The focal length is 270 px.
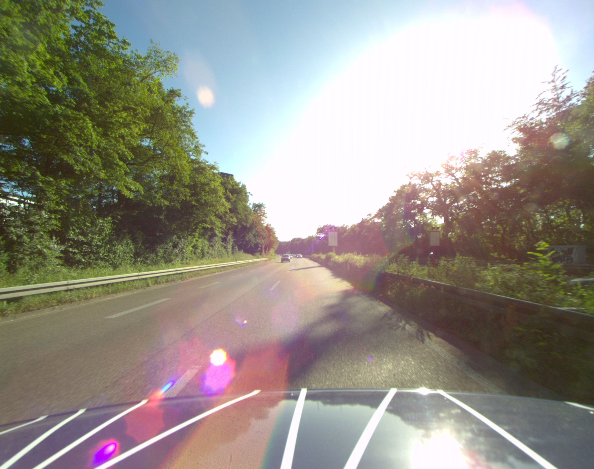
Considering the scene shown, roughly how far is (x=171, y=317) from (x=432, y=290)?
6.94 metres

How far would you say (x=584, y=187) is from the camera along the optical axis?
17037 mm

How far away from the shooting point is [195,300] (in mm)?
10171

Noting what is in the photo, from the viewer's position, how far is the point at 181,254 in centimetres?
2542

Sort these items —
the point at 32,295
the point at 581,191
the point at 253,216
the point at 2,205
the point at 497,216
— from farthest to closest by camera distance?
the point at 253,216, the point at 497,216, the point at 581,191, the point at 2,205, the point at 32,295

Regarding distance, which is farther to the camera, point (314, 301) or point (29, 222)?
point (29, 222)

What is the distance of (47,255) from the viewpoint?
488 inches

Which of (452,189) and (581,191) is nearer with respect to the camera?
(581,191)

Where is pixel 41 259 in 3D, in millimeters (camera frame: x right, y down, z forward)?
(-11560, 1197, 12301)

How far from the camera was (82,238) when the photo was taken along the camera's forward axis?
15173mm

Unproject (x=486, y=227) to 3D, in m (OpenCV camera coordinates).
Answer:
(21.12, -0.75, 29.03)

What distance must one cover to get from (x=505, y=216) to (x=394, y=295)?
21874mm

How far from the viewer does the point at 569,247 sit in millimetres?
18222

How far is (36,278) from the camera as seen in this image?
10.8 meters

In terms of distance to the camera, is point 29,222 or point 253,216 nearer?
point 29,222

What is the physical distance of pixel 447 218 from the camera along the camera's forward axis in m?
40.7

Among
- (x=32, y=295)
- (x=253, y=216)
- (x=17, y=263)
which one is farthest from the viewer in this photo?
(x=253, y=216)

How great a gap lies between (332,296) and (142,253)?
15661 mm

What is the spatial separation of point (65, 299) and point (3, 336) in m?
3.42

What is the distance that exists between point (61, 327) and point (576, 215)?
32.3m

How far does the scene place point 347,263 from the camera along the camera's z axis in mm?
18487

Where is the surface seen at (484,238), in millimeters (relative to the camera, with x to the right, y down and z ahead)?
(21072, 529, 29189)

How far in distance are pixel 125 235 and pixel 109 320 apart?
1348 centimetres
